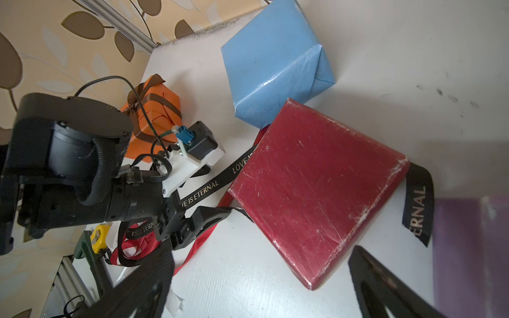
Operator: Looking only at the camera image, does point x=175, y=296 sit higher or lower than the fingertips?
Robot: In the camera image, point x=175, y=296 appears lower than the fingertips.
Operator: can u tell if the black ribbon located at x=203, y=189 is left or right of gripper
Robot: Easy: left.
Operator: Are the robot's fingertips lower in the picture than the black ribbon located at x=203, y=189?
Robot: Yes.
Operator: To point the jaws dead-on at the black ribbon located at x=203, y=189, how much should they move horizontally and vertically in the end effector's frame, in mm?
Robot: You'd move 108 millimeters to the left and 120 millimeters down.
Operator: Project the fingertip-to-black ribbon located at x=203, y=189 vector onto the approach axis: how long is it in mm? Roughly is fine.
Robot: Looks like 216 millimeters.
